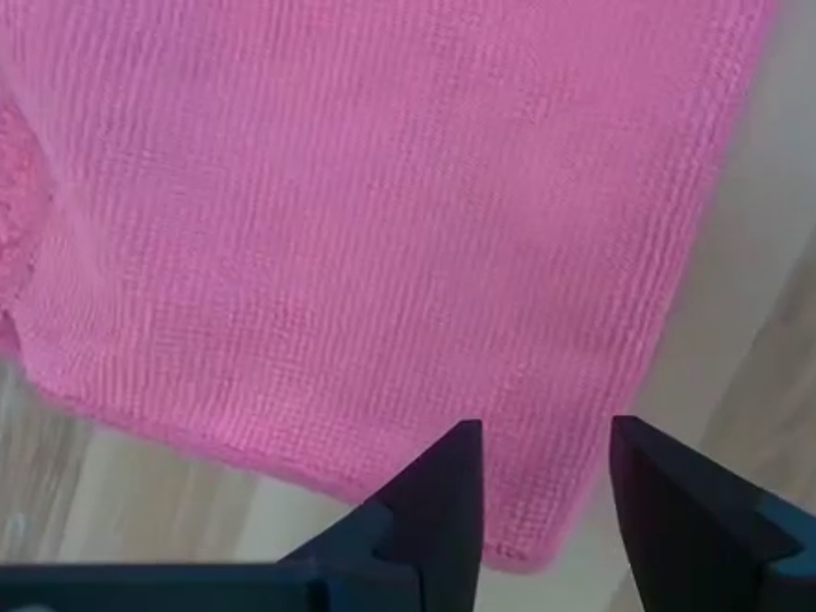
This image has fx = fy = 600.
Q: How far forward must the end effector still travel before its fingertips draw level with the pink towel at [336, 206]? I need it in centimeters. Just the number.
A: 3.2
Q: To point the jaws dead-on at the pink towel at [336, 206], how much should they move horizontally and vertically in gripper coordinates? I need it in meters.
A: 0.042 left, then 0.039 up
